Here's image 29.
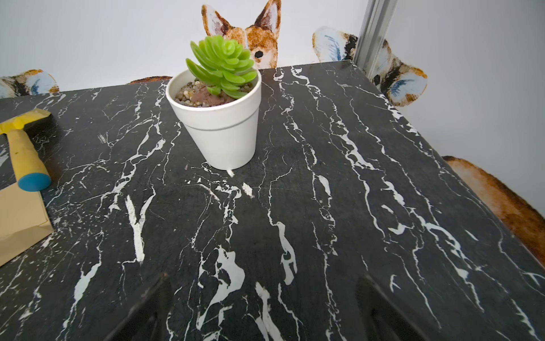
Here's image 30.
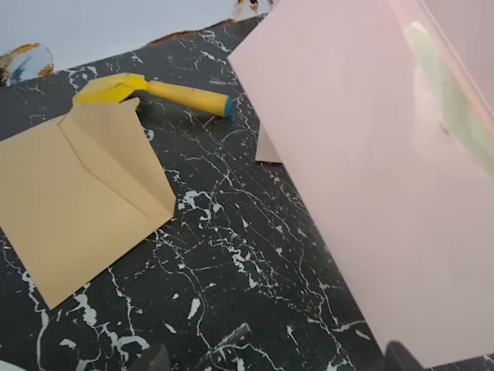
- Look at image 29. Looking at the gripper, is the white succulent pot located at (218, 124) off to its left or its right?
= left
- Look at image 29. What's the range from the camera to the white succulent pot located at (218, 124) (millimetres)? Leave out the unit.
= 170
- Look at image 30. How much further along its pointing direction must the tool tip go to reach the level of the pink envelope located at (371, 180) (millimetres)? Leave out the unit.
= 85
